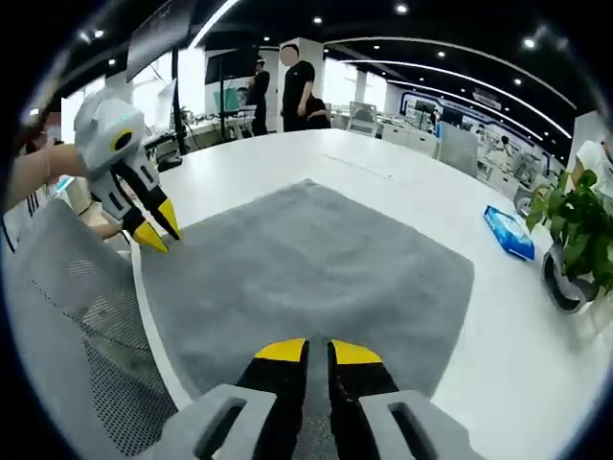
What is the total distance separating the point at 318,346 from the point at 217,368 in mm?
87

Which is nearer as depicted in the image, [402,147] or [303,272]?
[303,272]

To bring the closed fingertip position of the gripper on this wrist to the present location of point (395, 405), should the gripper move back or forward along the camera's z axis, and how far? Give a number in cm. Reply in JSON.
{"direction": "back", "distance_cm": 8.1}

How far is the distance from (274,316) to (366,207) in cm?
24.9

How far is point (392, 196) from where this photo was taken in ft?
1.287

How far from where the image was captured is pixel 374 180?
45.5 cm

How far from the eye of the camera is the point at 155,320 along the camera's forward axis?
152 millimetres

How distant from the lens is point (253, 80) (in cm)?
187.9

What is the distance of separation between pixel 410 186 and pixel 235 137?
6.671 feet

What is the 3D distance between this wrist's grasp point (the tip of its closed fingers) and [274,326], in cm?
6.3

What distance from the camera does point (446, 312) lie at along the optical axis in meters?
0.181

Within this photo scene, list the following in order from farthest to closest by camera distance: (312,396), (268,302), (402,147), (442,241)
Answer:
1. (402,147)
2. (442,241)
3. (268,302)
4. (312,396)

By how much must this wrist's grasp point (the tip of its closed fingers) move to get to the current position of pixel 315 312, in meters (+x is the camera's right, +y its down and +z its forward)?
(-0.010, 0.008, 0.053)

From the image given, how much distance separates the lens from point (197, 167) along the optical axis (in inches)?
19.65

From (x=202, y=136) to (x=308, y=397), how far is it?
2.270 meters

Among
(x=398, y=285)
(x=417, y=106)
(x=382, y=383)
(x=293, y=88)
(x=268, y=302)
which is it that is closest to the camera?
(x=382, y=383)

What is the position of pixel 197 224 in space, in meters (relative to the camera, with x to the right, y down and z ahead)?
(-0.181, -0.031, 0.276)

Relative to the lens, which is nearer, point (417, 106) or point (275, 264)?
point (275, 264)

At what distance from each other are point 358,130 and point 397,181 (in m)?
2.440

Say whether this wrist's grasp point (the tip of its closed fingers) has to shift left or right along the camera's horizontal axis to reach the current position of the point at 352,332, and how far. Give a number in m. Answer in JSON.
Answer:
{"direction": "right", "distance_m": 0.023}

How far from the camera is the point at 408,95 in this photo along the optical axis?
4608mm

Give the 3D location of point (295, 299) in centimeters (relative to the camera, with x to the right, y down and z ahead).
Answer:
(-1.8, 5.3, 19.1)

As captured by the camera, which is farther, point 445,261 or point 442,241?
point 442,241

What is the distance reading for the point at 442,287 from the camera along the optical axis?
210mm

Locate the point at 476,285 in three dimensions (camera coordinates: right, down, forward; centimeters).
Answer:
(23.0, 5.7, 21.4)

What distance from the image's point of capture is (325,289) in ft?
0.664

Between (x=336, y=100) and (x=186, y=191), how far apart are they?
520.2 cm
